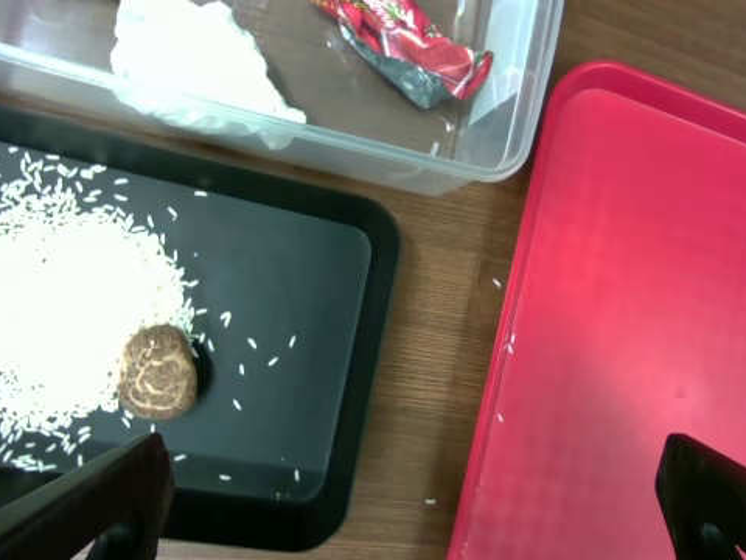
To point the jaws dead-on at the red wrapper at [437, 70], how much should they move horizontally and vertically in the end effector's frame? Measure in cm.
Right: 1.1 cm, up: 5.4 cm.
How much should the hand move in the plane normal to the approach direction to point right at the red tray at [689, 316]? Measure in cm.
Right: 19.4 cm, down: 10.8 cm.
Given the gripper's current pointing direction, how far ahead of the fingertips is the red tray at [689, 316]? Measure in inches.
~9.5 in.
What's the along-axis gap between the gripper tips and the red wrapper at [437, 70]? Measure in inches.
~9.4 in.
